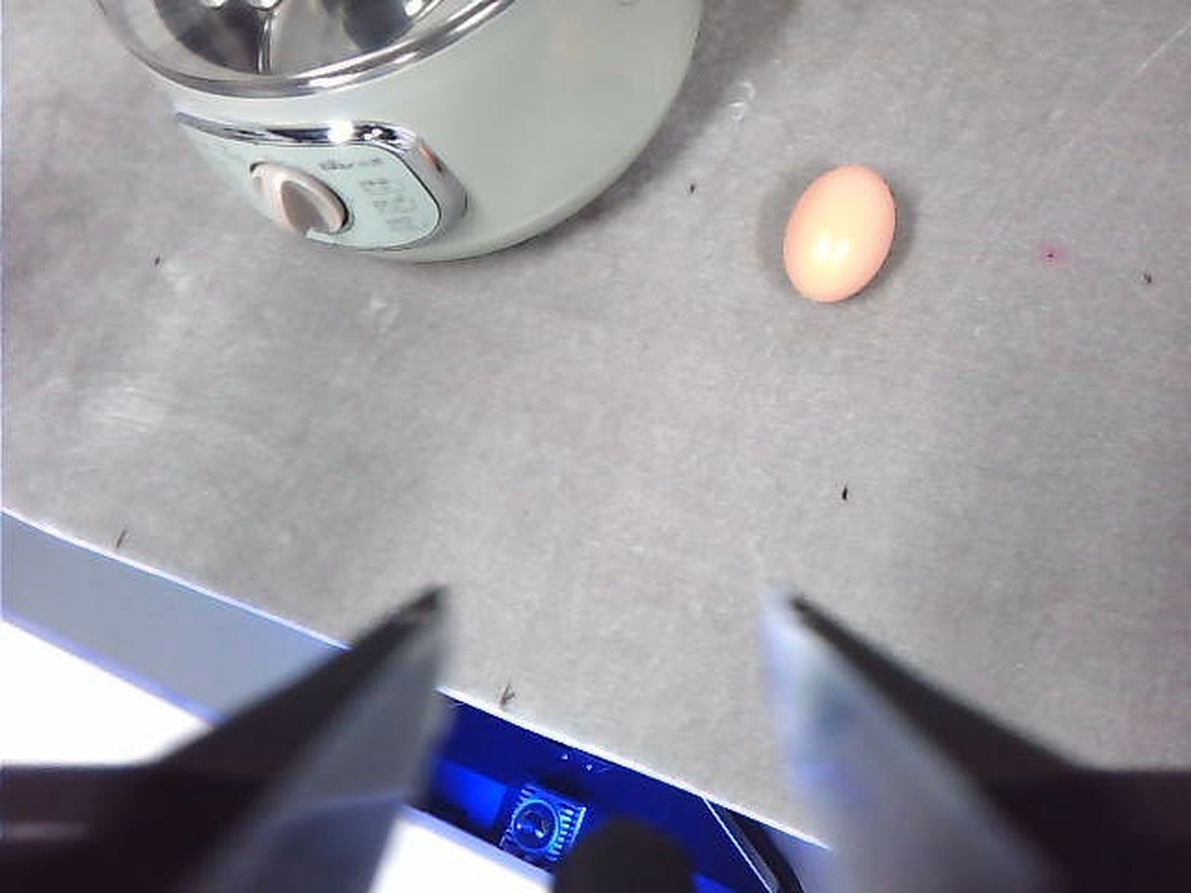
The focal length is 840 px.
Operator: In pixel coordinates where y counts downward from the top row, which of the lid or the egg @ [842, 224] has the larger y value?
(A) the egg
(B) the lid
Robot: (A) the egg
Operator: Is the horizontal gap from the lid to the right edge bigger than half the image width?
(A) no
(B) yes
Robot: (B) yes
Operator: Going straight to the egg @ [842, 224] from the lid, does the wrist move toward the image's right or left side?
(A) left
(B) right
Robot: (B) right
